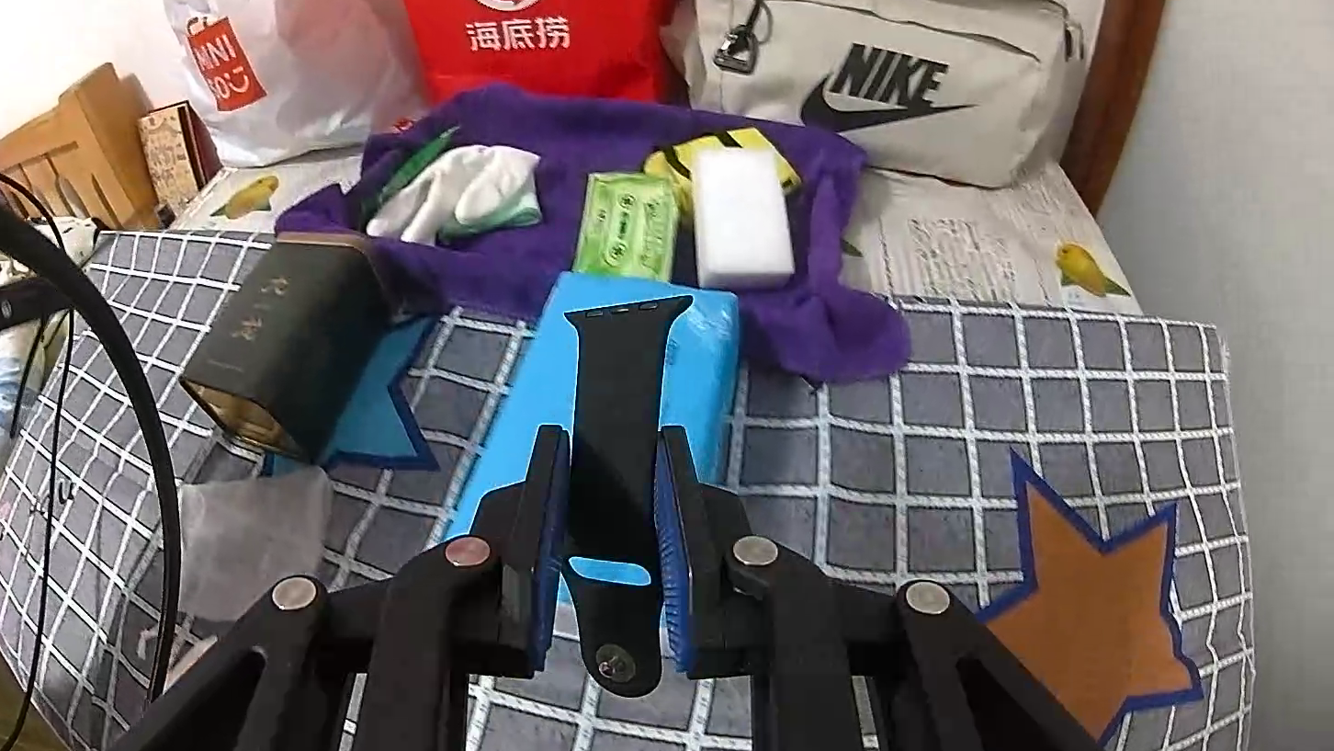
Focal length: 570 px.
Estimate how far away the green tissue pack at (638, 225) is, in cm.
32.7
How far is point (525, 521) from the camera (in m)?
0.086
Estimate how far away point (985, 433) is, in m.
0.244
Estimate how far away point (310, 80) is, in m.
0.429
